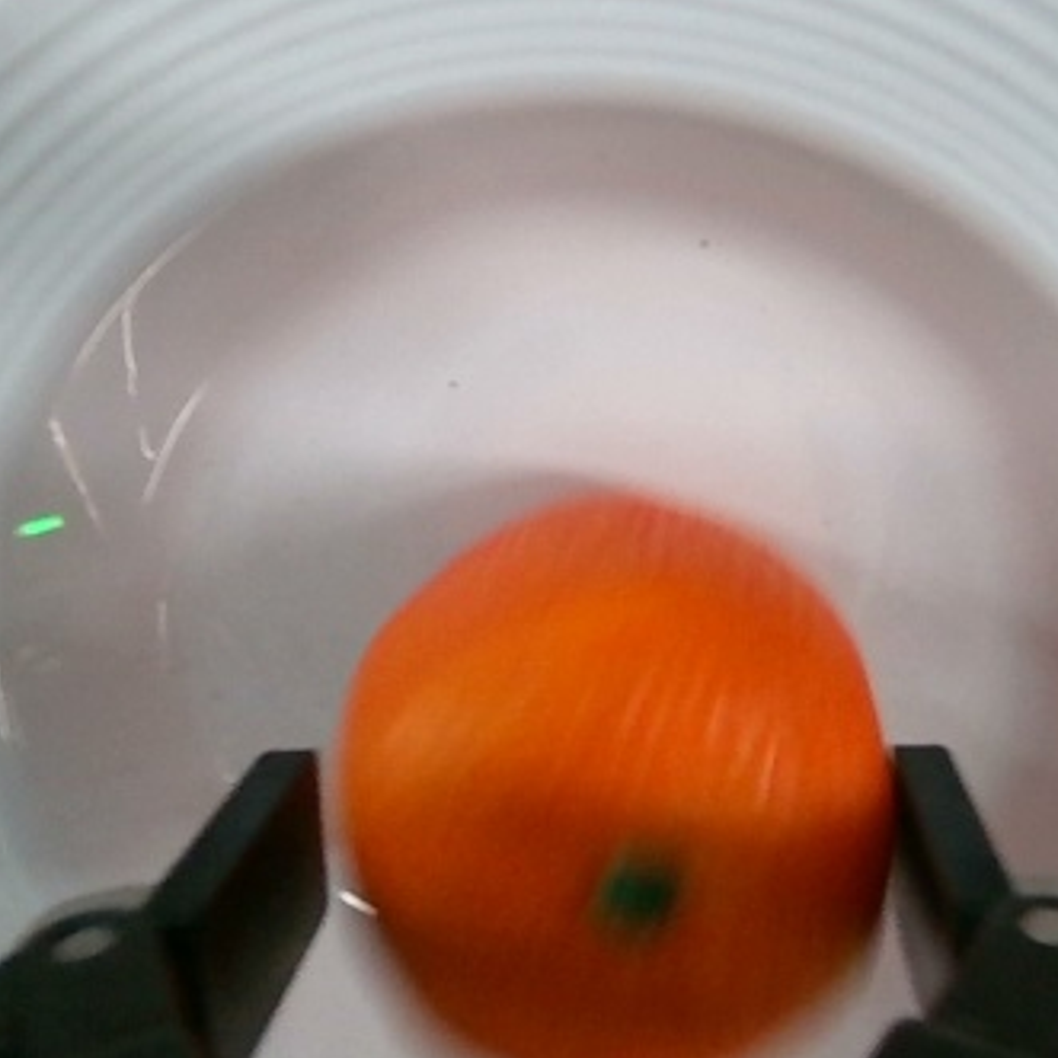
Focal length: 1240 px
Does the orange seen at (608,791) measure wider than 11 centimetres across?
no
